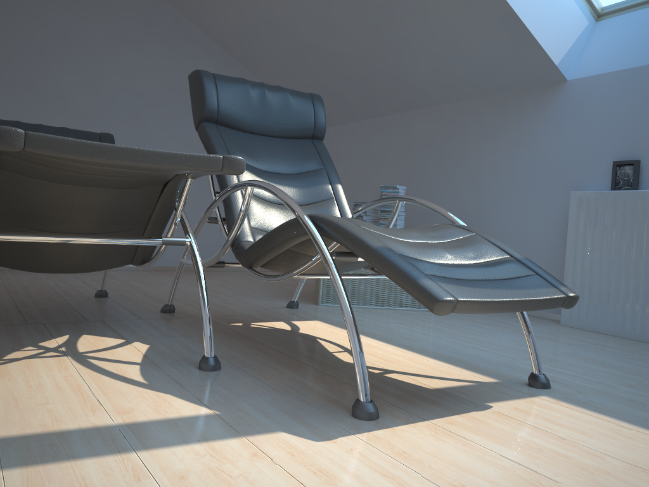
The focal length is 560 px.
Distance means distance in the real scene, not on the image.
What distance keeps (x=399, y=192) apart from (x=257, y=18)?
1.98 meters

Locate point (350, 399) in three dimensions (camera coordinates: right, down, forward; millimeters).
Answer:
(79, 465, 1680)

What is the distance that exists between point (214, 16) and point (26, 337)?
3.47 m

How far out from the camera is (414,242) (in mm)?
1871

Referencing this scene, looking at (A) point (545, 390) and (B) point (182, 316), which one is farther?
(B) point (182, 316)

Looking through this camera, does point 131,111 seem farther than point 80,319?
Yes

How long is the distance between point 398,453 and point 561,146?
281 cm

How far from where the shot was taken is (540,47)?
132 inches

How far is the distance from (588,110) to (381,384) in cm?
243

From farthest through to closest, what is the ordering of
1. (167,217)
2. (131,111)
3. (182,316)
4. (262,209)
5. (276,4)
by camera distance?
(131,111) → (276,4) → (182,316) → (262,209) → (167,217)

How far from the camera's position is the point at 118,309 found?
298cm

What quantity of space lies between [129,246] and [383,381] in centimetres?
116

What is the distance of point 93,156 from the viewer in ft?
4.44

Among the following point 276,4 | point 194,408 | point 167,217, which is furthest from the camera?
point 276,4

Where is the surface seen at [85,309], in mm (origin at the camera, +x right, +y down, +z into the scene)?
(-1234, 341, 2898)

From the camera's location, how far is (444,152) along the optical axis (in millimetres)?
4373

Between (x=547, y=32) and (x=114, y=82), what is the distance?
343 cm

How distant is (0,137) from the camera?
1240 millimetres

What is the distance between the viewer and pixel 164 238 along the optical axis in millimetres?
2042

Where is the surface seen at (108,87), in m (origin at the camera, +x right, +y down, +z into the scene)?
(-1.83, -1.32, 4.75)

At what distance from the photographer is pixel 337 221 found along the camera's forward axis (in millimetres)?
1770

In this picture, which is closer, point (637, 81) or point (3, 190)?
point (3, 190)

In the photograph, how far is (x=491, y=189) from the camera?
13.1ft
